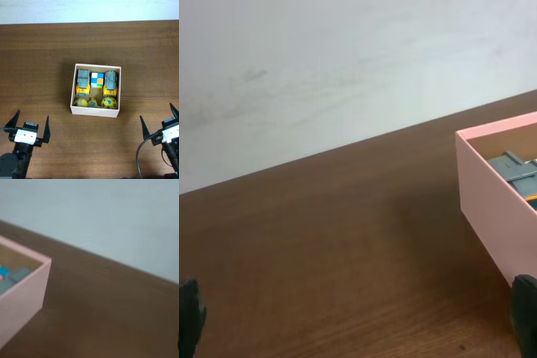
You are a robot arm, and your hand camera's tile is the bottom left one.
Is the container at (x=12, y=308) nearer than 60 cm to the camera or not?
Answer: Yes
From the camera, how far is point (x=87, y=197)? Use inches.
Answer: 23.0 in
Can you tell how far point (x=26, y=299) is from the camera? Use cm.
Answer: 30.1 cm
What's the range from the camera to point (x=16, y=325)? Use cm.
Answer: 30.3 cm
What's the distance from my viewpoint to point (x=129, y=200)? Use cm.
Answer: 56.7 cm
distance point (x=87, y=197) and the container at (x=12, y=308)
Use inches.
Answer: 16.5 in
